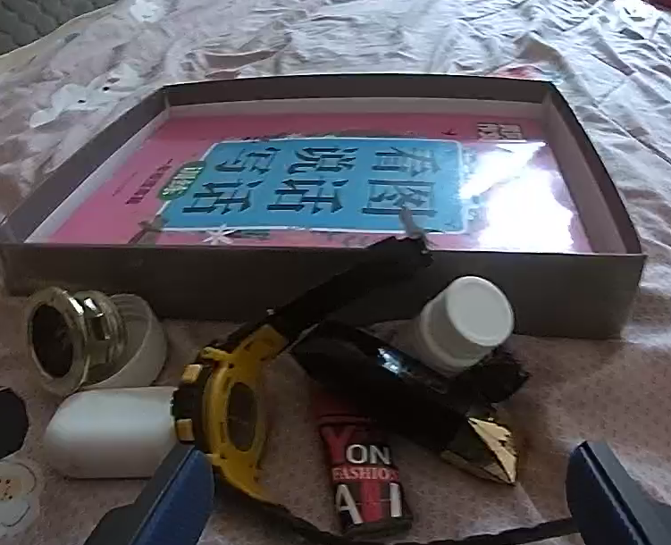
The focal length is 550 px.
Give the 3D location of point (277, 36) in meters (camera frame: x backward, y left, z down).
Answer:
(-0.610, 0.074, -0.281)

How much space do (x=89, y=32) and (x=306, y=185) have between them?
1.859 feet

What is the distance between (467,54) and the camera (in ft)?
1.707

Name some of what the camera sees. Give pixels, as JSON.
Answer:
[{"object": "shallow box", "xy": [309, 280]}]

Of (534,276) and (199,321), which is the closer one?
(534,276)

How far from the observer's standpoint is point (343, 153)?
13.49 inches

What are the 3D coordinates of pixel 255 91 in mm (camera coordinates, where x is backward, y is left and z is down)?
(-406, 64, -140)

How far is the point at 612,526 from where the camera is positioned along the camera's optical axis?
7.8 centimetres

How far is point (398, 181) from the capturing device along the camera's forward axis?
1.002ft

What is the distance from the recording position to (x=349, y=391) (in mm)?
186

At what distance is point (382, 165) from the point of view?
12.78 inches

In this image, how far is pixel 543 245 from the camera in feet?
0.805

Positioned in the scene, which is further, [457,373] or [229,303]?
[229,303]

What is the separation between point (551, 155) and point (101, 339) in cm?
27.8

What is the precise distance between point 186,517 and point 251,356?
90 millimetres

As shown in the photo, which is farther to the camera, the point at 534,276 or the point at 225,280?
the point at 225,280

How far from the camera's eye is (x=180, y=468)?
4.06 inches

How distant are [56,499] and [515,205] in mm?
251
